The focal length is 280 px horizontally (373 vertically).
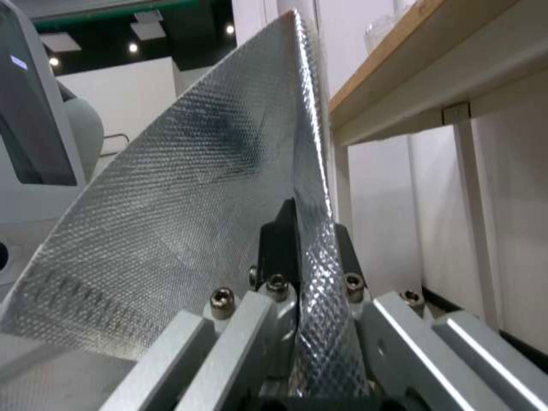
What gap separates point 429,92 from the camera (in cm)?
41.5

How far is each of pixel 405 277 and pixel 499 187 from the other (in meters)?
0.590

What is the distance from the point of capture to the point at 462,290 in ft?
3.894

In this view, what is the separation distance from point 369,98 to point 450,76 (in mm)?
175

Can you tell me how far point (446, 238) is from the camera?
1239 mm

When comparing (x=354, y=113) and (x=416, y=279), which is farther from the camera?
(x=416, y=279)

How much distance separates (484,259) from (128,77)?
3356 mm

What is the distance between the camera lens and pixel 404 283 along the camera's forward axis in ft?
4.684

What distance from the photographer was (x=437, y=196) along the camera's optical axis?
126.0 cm

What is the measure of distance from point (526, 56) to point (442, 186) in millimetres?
1057

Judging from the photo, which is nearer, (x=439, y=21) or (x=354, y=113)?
(x=439, y=21)

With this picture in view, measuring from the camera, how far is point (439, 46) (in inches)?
13.34

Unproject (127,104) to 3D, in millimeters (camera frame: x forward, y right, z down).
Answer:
(3013, -1638, -835)

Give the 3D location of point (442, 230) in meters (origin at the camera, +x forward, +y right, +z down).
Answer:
(1.257, 0.758, 0.082)

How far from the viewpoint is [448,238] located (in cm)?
122.7

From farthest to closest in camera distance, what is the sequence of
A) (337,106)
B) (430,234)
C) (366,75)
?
(430,234), (337,106), (366,75)

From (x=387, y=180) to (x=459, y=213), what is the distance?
1.118 feet

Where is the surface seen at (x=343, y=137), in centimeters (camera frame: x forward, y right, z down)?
(79.6, 19.3, -14.7)

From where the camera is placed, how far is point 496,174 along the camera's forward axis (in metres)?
0.949

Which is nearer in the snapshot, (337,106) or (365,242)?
(337,106)

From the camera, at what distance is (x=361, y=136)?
0.693 m

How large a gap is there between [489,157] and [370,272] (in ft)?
2.091

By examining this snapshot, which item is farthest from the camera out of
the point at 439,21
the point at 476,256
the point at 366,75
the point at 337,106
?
the point at 476,256
